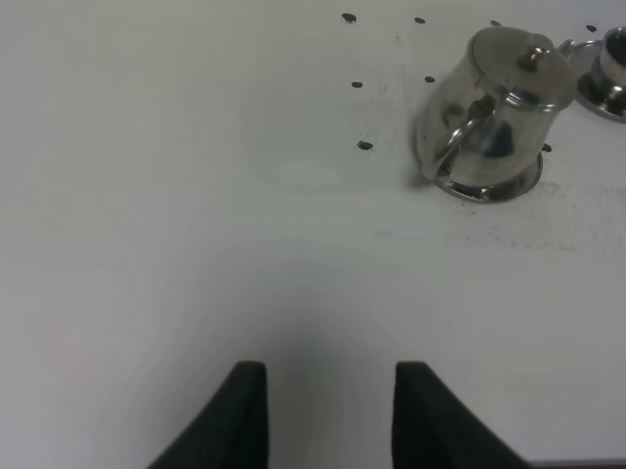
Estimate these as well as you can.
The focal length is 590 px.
Compared with the fingertips, the teapot lid at (520,65) sits off to the side by 12 centimeters to the right.
The stainless steel teapot at (485,121) lies roughly 29 centimeters from the fingertips.
In the gripper's forward direction, the gap from the tips to the teapot lid at (520,65) measures 27 centimeters.
